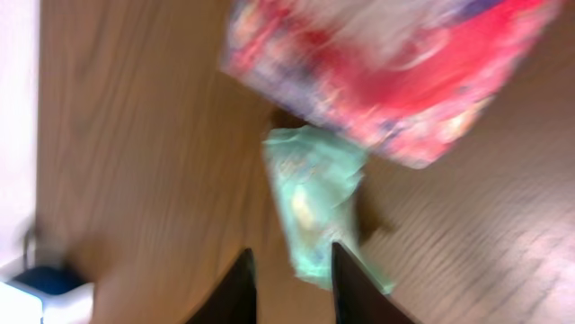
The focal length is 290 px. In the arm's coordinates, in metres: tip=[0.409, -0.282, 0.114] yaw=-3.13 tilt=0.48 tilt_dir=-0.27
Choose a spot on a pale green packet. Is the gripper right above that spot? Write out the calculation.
Pale green packet: pixel (314, 161)
Where the gripper would land: (351, 182)
Gap right in the image: about -0.024 m
Gap up in the image: about 0.008 m
Image right, in the arm's axes = (cos(yaw), sin(yaw)) = (cos(-3.13), sin(-3.13)) = (-1.000, -0.012)
Image up, in the arm's axes = (-sin(yaw), cos(yaw)) = (0.012, -1.000)
Move = gap right * image right + gap up * image up = -0.024 * (-1.000, -0.012) + 0.008 * (0.012, -1.000) = (0.024, -0.008) m
New position = tip + move = (0.409, -0.282) + (0.024, -0.008) = (0.433, -0.290) m
Distance to move = sqrt(0.024^2 + (-0.008)^2) = 0.025 m
Lined up (within 0.02 m)? 0.025 >= 0.02, so no
